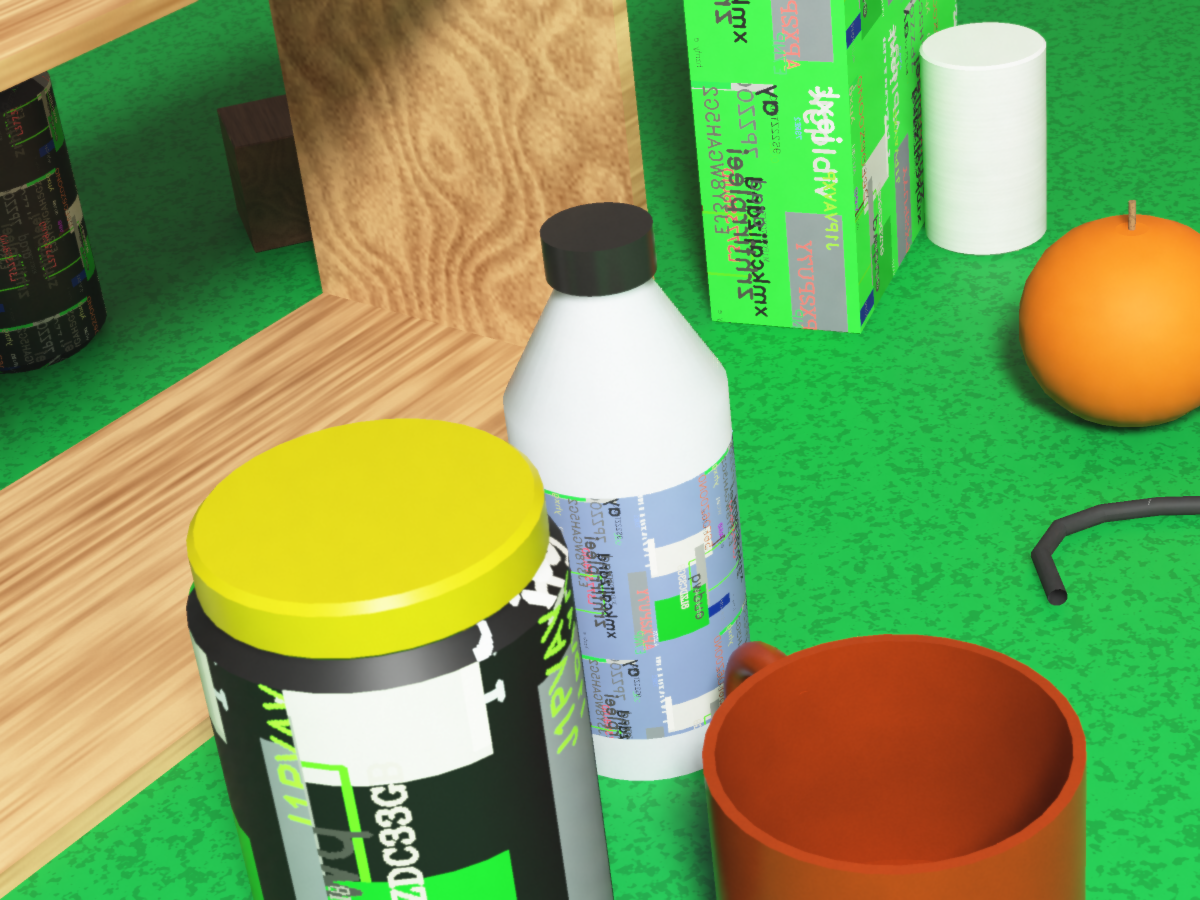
camera range to the mug located at <894, 775> - 58.9 cm
the jar located at <397, 670>–the mug located at <894, 775> distance - 16.0 cm
range offset the cylinder located at <984, 138> behind the bottle located at <634, 488> - 28.6 cm
far object the surface at <261, 448> vs the surface at <255, 767> - the surface at <261, 448>
more remote of the surface at <155, 635> and the surface at <312, 681> - the surface at <155, 635>
